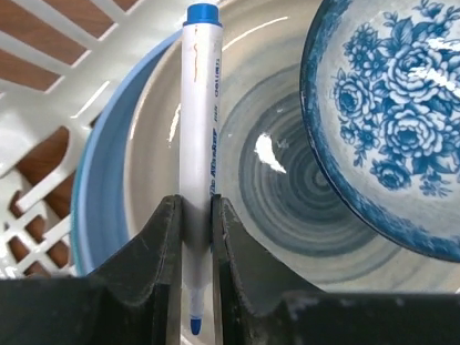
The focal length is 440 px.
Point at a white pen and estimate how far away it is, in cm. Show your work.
Location: (201, 28)
Endpoints: (194, 334), (203, 3)
Size in pixels = √((203 − 194)² + (334 − 3)²) = 331 px
Actual size ≈ 11.0 cm
Distance from the camera = focal length × actual size / size in pixels = 440 × 11.0 / 331 = 14.6 cm
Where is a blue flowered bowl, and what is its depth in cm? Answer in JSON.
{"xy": [426, 56], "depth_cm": 19.0}
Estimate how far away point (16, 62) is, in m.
0.290
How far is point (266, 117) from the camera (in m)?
0.206
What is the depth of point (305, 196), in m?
0.205
